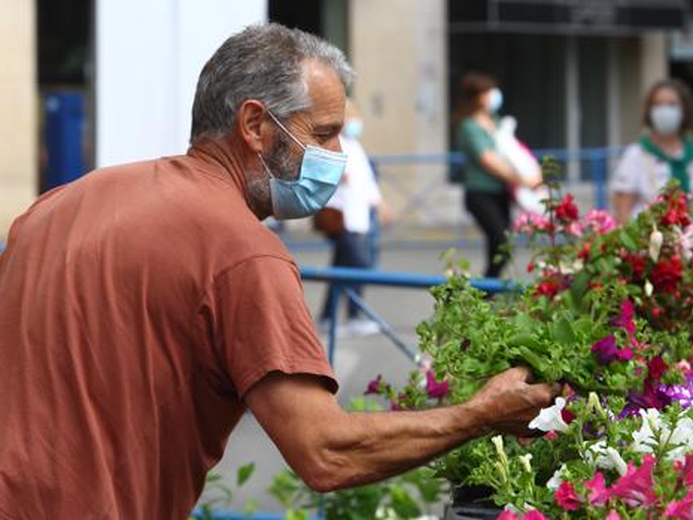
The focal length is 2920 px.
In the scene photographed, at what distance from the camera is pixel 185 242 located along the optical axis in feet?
15.5

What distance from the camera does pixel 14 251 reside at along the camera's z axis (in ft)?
16.5

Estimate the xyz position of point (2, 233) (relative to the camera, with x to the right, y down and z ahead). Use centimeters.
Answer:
(-401, -31, 3403)

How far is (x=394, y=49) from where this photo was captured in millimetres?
37029

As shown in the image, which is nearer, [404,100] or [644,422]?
[644,422]

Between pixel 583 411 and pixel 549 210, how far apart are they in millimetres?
2291

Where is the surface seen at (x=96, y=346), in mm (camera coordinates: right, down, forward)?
(-407, 140, 4746)

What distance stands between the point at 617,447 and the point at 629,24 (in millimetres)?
35059

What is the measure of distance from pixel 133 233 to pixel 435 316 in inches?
39.4

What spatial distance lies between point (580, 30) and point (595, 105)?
1975mm

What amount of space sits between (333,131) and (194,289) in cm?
51

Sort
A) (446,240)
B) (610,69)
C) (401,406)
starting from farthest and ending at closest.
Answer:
(610,69), (446,240), (401,406)

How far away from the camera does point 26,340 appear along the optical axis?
15.7 ft

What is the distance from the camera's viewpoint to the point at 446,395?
5.93m

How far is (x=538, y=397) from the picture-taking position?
4.90m

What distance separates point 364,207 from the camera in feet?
58.7

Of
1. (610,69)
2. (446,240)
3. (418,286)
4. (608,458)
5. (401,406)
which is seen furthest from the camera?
(610,69)

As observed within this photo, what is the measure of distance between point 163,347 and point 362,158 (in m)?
13.4

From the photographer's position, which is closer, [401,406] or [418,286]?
[401,406]

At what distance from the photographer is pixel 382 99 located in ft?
121

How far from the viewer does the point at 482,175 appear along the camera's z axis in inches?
744

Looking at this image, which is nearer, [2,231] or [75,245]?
[75,245]

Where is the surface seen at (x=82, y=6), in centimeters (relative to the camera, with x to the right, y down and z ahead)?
(-318, -306, 3525)
